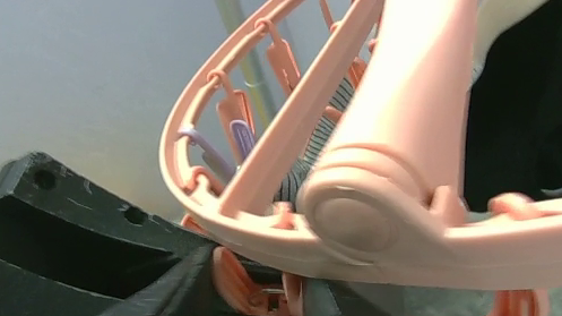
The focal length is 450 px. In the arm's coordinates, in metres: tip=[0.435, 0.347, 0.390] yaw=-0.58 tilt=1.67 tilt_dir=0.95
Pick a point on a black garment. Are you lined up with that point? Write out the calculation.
Black garment: pixel (527, 148)
Spot straight below the gripper: (257, 259)
Error right in the picture ≈ 0.178 m
Error up in the picture ≈ 0.228 m
Picture right, in the arm's axes = (cos(yaw), sin(yaw)) = (cos(-0.58), sin(-0.58)) = (0.836, -0.548)
Picture up, in the arm's axes = (-sin(yaw), cos(yaw)) = (0.548, 0.836)
Move = error right * picture right + error up * picture up = 0.178 * (0.836, -0.548) + 0.228 * (0.548, 0.836) = (0.274, 0.093) m
Goal = tip + move = (0.435, 0.347) + (0.274, 0.093) = (0.709, 0.440) m
Length of the move = sqrt(0.274^2 + 0.093^2) = 0.289 m
Lined up (within 0.02 m)? 0.289 >= 0.02, so no
